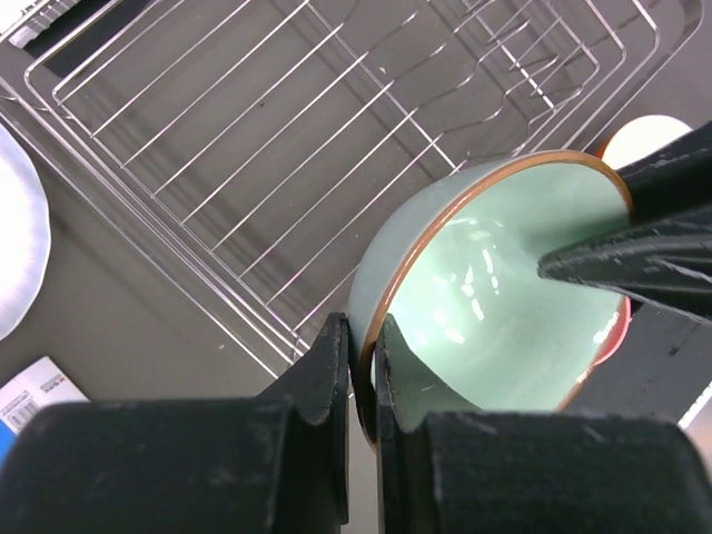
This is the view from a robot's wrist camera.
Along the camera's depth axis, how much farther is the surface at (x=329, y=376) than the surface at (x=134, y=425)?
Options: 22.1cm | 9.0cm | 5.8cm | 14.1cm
5.8cm

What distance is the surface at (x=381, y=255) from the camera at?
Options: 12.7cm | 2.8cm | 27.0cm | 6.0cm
12.7cm

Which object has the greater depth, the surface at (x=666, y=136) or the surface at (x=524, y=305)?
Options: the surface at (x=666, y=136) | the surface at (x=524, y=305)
the surface at (x=666, y=136)

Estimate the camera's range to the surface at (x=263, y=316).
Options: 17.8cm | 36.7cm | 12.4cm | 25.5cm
36.7cm

